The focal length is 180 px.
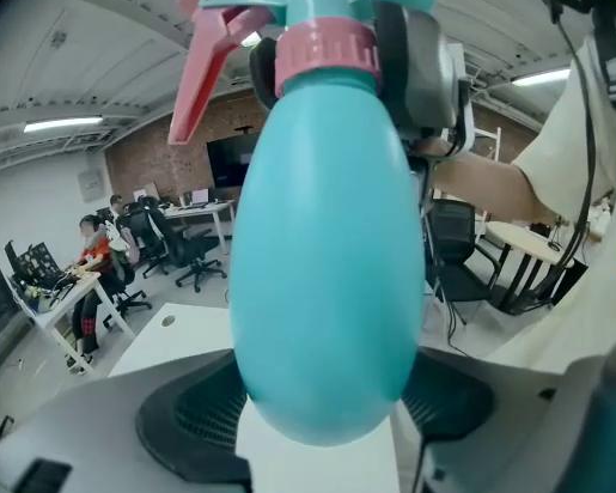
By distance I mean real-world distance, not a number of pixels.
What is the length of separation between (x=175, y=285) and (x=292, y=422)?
281.4 cm

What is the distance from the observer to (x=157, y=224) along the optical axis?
5.526 ft

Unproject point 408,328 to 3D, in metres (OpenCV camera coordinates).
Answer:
(0.032, 0.026, 0.049)

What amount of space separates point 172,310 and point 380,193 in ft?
2.776

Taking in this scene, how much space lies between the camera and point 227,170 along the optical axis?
2.543m

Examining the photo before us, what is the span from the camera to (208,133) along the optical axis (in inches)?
106.79

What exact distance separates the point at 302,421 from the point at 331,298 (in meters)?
0.058

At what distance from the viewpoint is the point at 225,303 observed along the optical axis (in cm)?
181.3

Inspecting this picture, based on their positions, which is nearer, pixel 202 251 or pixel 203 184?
pixel 202 251

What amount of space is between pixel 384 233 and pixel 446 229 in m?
1.696

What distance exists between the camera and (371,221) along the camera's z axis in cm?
4.3

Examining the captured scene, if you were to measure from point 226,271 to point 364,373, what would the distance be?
2.629 metres

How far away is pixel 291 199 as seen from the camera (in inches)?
1.72

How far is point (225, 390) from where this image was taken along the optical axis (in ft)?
0.178

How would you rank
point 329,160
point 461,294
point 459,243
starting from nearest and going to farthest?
point 329,160
point 461,294
point 459,243

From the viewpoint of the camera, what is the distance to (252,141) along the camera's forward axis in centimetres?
233.5

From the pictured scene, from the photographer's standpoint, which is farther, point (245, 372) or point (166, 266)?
point (166, 266)

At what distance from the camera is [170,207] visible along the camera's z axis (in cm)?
295.4

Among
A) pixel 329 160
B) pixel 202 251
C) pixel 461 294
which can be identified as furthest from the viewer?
pixel 202 251

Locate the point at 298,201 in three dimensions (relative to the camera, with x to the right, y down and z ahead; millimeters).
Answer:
(-2, -11, 43)

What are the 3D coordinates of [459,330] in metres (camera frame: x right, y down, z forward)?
(1.336, 0.728, 1.180)

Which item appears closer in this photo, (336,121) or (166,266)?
(336,121)

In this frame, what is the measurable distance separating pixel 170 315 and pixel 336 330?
81.4cm
